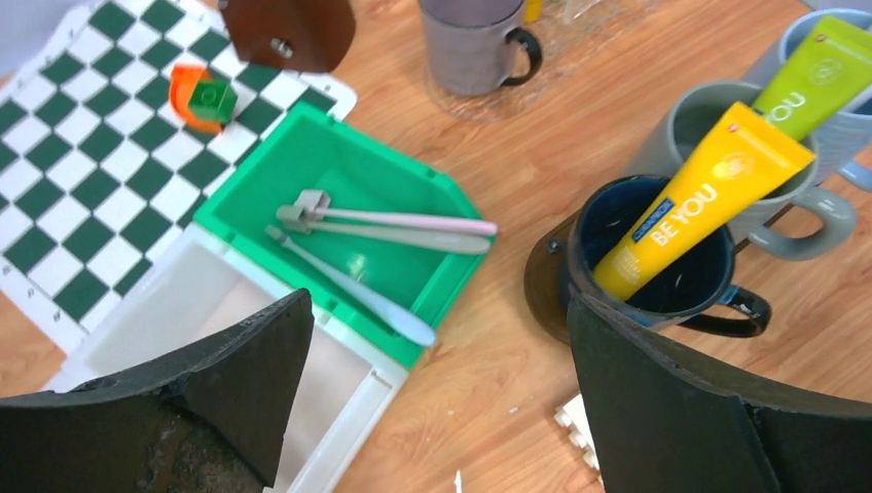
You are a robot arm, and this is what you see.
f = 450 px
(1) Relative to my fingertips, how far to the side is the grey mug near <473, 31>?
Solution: Right by 2.3 cm.
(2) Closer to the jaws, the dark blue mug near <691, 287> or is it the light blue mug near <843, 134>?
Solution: The dark blue mug.
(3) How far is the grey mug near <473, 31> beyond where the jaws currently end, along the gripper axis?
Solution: About 26.9 cm.
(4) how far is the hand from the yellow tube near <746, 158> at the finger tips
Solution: About 19.0 cm.
